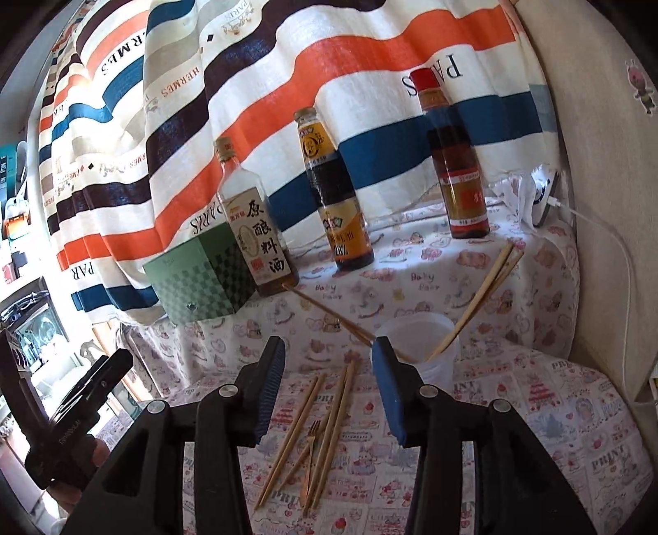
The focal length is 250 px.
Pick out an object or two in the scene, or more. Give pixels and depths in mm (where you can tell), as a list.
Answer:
- desk (555, 412)
- cup (436, 329): 274 mm
- small fork (313, 432): 281 mm

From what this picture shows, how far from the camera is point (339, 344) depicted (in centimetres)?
38.1

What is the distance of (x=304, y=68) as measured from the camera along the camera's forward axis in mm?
246

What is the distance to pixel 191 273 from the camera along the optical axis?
0.353m

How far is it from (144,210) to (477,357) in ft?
2.307

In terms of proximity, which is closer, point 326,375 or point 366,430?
point 366,430

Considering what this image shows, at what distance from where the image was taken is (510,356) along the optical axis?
274 mm

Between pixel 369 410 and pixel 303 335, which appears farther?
pixel 303 335

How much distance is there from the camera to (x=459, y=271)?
29.8 cm

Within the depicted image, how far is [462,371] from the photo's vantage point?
295 millimetres

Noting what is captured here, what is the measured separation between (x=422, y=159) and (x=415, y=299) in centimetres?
19.2

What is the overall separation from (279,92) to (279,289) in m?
0.308

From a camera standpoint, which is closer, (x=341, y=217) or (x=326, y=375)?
(x=341, y=217)

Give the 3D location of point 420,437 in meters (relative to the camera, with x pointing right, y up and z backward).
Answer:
(0.028, -0.049, -0.062)

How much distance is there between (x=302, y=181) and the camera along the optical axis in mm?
365

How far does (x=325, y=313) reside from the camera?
0.362 m

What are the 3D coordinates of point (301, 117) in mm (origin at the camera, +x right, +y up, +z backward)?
(-38, 220, -297)

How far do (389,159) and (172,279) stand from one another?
378 mm
